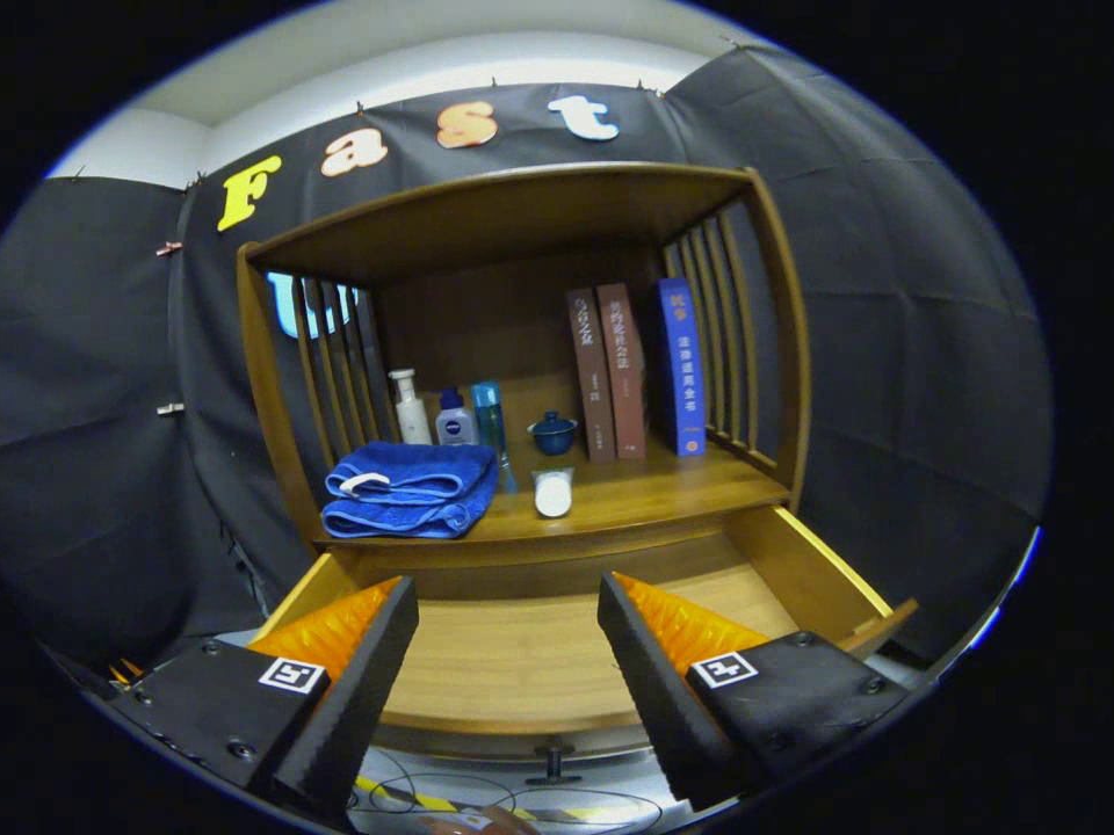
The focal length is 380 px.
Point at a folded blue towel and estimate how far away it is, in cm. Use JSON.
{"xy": [412, 489], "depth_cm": 38.4}
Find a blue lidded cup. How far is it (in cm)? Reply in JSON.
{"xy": [555, 433], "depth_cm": 54.9}
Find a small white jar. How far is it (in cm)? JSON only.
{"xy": [552, 492], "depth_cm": 37.7}
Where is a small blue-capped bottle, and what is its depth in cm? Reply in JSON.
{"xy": [455, 420], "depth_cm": 57.1}
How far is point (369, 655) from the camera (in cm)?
8.1
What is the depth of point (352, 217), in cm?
30.1
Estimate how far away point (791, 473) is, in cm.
30.9
